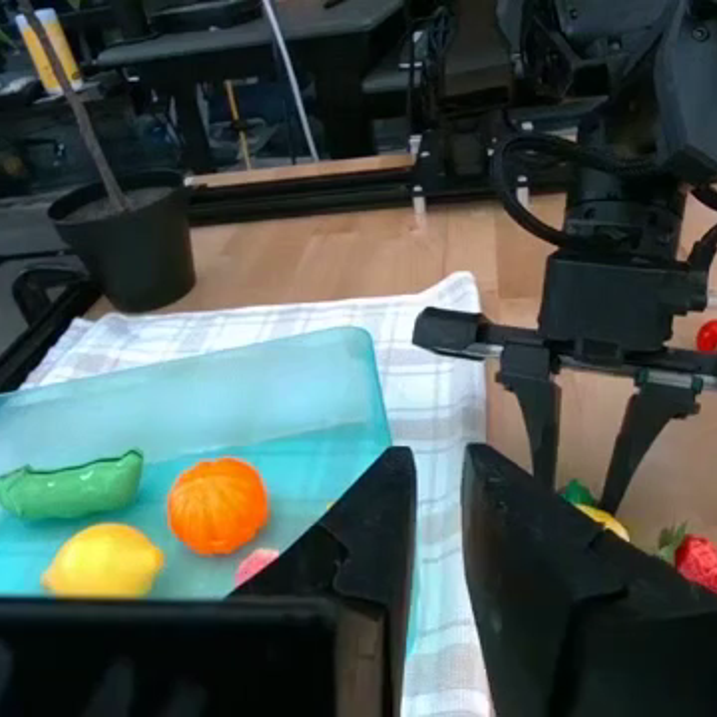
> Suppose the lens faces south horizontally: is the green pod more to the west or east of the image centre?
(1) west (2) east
2
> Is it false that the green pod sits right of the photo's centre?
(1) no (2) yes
2
